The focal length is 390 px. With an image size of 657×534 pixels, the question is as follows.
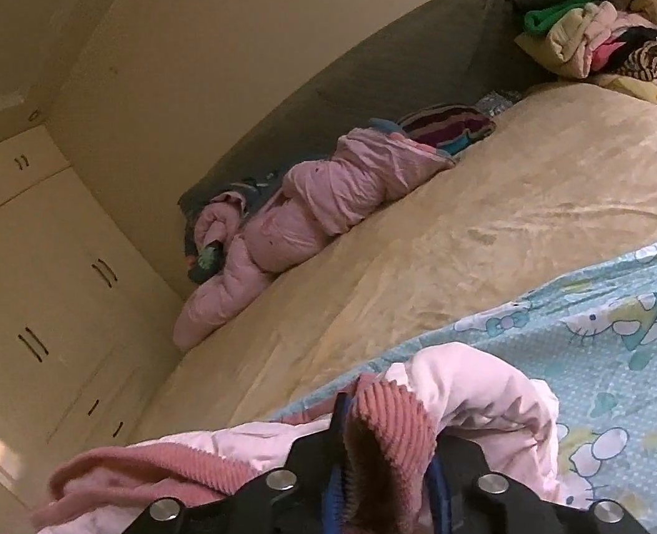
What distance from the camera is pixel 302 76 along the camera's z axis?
6.102 feet

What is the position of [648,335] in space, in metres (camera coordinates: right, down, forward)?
(0.270, 0.051, 0.240)

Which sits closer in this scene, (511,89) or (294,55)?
(511,89)

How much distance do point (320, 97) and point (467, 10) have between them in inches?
32.19

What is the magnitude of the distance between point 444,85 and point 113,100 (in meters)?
2.106

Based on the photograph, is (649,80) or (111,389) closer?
(649,80)

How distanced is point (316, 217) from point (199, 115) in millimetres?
1303

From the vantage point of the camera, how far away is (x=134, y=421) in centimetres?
208.0

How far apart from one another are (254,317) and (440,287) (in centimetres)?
82.0

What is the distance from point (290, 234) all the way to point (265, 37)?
1.238 m

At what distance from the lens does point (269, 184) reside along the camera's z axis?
1755 millimetres

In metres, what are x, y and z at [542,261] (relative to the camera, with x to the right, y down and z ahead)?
(0.277, -0.014, 0.445)

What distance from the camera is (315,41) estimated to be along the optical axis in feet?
5.770

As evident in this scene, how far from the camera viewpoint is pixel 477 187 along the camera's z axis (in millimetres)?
834

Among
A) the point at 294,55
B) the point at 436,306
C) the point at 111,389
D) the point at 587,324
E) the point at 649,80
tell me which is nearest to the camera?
the point at 587,324

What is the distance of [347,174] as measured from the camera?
1.208 meters

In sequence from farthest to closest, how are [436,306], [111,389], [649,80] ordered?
[111,389] > [649,80] > [436,306]

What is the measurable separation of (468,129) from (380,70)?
0.679m

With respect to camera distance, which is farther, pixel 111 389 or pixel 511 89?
pixel 111 389

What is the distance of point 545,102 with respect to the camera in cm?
104.8

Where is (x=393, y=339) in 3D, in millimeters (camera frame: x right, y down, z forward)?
(93, 104, 542)

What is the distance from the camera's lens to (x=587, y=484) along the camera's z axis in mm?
189

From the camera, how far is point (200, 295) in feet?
5.070
